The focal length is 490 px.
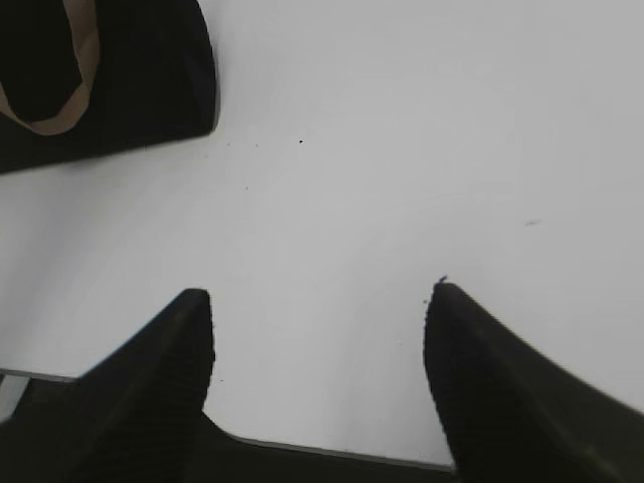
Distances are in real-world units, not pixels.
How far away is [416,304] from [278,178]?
16.3cm

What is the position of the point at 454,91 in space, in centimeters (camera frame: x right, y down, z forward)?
(12.1, -12.3, 46.3)

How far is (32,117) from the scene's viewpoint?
1.431 ft

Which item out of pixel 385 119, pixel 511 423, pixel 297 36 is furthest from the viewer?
pixel 297 36

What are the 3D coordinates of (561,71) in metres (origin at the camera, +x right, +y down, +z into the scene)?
(0.220, -0.140, 0.461)

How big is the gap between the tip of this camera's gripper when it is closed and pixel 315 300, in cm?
24.3

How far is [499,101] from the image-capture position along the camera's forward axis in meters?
0.450

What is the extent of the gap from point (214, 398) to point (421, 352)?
141 mm

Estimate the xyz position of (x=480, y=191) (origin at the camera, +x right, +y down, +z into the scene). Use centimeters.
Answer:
(12.6, -2.5, 39.8)

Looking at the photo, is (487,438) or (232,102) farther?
(232,102)

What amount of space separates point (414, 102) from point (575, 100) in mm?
140

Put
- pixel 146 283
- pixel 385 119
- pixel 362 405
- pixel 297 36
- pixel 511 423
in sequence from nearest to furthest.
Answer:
1. pixel 511 423
2. pixel 362 405
3. pixel 146 283
4. pixel 385 119
5. pixel 297 36

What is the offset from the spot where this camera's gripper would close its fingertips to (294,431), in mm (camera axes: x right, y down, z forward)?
(-18, 106, 193)

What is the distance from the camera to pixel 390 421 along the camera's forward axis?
1.021ft

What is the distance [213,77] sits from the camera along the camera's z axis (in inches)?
19.59

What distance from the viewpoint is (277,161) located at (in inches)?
17.37

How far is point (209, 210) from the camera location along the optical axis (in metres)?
0.419

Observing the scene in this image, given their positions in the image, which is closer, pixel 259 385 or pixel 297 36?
pixel 259 385

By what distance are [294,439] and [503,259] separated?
7.59 inches

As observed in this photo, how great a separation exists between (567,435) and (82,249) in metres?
0.418

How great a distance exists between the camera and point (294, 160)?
17.27 inches

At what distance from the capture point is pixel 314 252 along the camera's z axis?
38.4 cm

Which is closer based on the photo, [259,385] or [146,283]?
[259,385]

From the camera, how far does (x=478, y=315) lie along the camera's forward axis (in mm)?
100

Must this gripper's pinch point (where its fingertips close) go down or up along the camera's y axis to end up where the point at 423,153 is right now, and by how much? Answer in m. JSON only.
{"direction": "up", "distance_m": 0.086}

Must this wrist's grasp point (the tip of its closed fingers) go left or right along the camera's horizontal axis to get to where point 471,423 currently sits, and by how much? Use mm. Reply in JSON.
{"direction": "right", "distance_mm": 29}

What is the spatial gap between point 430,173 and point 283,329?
17.7 cm
